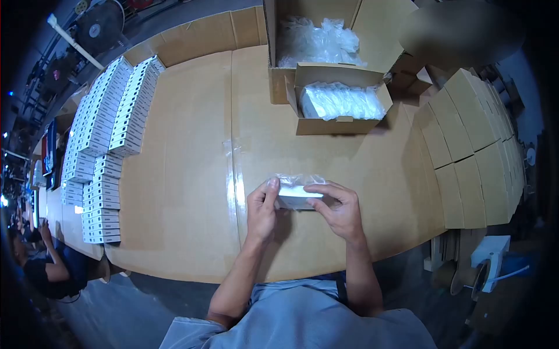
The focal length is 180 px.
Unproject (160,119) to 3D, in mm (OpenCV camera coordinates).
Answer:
(-383, -185, 490)

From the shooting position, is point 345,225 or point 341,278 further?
point 341,278

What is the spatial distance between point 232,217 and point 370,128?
46.2 cm

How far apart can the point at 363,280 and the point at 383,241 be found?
0.15m

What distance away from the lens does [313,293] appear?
338 millimetres

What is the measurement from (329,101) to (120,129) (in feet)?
2.02

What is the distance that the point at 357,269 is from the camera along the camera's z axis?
12.03 inches

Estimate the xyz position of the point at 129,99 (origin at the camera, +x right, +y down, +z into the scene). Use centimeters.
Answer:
(-49.5, -25.5, 41.7)

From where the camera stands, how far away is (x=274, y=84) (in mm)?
397

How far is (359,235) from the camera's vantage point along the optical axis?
29.4 cm

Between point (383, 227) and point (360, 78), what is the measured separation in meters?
0.39

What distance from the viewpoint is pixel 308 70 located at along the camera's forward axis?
12.98 inches

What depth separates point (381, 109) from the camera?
13.99 inches

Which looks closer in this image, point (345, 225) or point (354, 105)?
point (345, 225)

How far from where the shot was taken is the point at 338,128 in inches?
18.34

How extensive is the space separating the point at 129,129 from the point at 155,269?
0.44m

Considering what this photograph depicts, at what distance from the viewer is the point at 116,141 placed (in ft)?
1.27

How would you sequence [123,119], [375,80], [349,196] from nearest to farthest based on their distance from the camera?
[349,196], [375,80], [123,119]

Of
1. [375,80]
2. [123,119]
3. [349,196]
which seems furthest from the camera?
[123,119]

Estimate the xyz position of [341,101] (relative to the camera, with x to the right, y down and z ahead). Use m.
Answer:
(0.156, -0.174, 0.380)

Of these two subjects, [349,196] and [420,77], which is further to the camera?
[420,77]

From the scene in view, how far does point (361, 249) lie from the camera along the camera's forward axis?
11.71 inches

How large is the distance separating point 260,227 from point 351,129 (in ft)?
1.21
